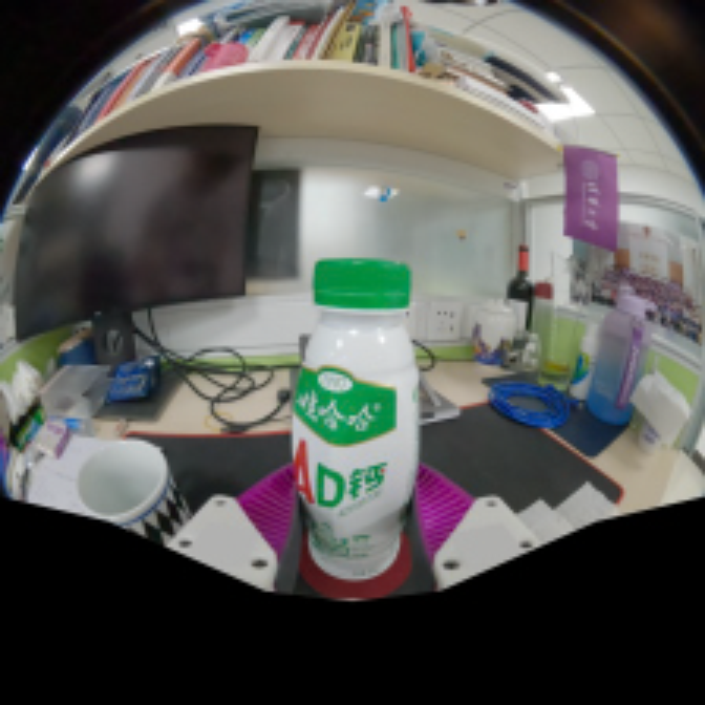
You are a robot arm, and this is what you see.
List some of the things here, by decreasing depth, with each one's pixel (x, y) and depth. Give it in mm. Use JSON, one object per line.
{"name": "dark wine bottle", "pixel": [520, 287], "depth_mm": 546}
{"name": "black cable", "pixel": [187, 366], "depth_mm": 456}
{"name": "blue cable coil", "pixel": [558, 413], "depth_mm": 340}
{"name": "black desk mat", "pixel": [483, 451], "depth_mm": 285}

